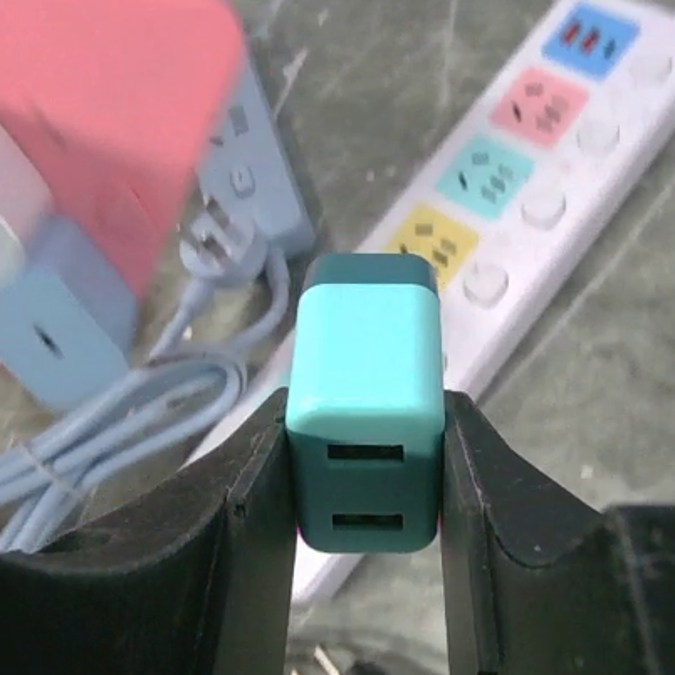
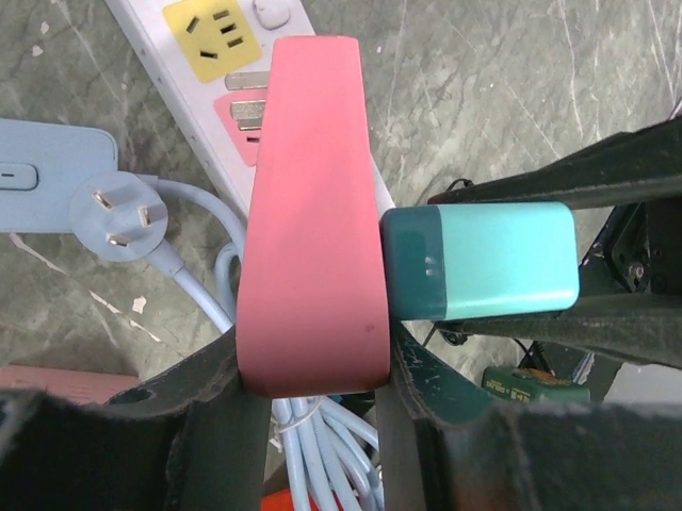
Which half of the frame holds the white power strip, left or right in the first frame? Right
